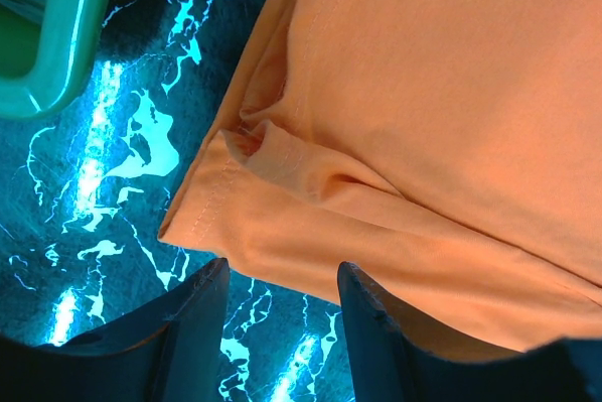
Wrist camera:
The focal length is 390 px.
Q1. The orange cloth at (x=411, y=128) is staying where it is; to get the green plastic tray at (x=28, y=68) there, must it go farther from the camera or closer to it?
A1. Farther.

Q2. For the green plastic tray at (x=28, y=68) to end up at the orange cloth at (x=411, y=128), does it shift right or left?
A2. Right.

